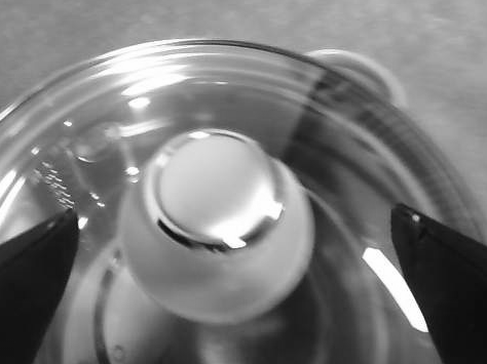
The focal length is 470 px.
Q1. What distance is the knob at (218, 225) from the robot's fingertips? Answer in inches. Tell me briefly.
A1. 0.9 inches away.

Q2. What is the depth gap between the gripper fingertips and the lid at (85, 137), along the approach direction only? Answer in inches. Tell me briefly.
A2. It's 4.4 inches.

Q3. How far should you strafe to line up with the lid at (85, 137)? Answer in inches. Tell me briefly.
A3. Estimate: 3.1 inches left.

